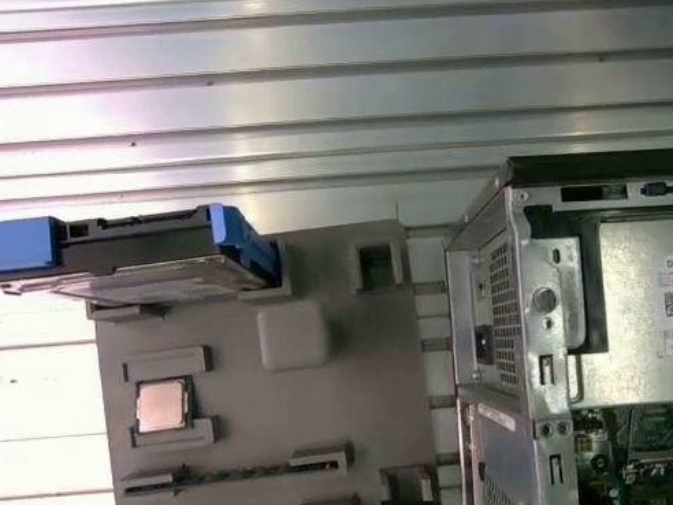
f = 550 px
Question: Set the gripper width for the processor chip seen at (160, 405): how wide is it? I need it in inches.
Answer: roughly 1.3 inches

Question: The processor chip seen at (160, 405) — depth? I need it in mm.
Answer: roughly 356 millimeters

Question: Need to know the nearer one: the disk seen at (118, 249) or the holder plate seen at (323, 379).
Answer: the disk

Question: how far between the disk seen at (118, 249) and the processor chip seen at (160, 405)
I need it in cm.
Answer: roughly 16.2 centimeters

